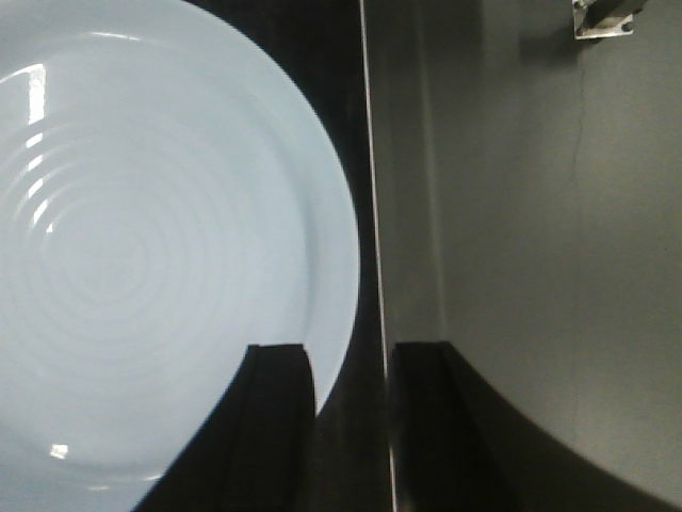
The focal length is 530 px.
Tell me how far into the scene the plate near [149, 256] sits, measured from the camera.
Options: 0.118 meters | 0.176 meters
0.176 meters
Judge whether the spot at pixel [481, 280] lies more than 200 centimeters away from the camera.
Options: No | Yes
No
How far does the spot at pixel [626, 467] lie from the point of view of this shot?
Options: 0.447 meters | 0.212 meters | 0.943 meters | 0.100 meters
0.943 meters
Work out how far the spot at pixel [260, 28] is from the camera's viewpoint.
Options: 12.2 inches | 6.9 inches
6.9 inches
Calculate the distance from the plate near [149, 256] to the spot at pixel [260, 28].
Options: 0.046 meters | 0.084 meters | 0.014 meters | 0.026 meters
0.084 meters
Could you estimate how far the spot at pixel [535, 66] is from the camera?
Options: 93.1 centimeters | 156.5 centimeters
93.1 centimeters
